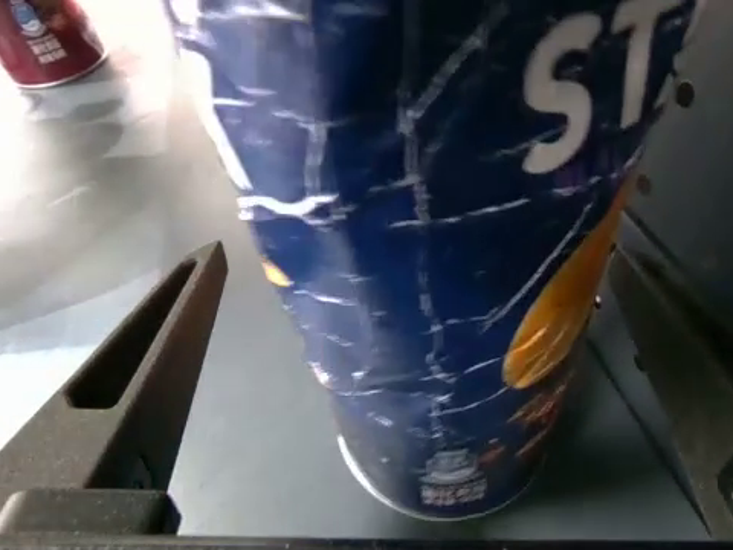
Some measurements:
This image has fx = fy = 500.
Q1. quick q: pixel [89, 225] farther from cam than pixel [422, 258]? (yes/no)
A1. Yes

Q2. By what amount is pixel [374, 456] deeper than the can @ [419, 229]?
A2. 59 millimetres

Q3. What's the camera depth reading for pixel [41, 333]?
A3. 222 millimetres

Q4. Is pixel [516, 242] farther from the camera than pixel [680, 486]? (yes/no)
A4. No

